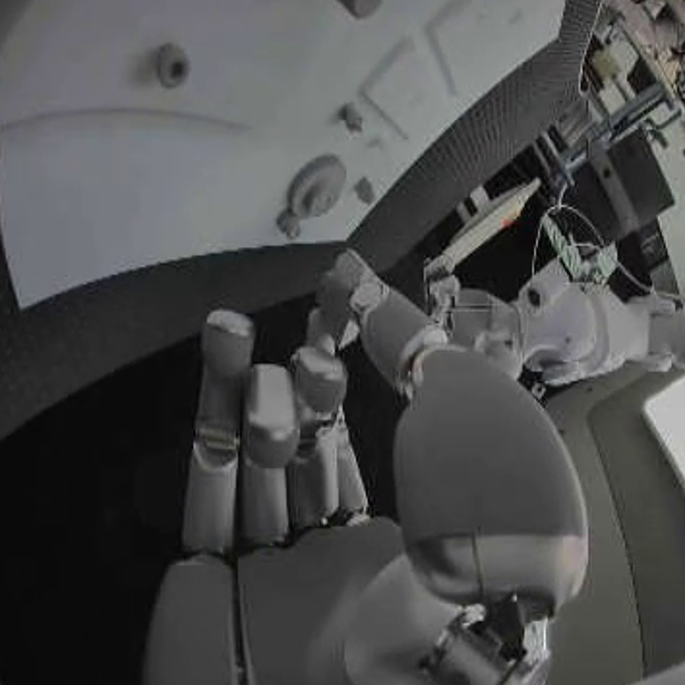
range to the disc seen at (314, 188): 22.2 centimetres
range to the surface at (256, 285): 34.4 centimetres
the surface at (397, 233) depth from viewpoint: 55.9 centimetres
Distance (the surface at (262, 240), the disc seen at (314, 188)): 7.8 centimetres
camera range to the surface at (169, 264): 19.5 centimetres
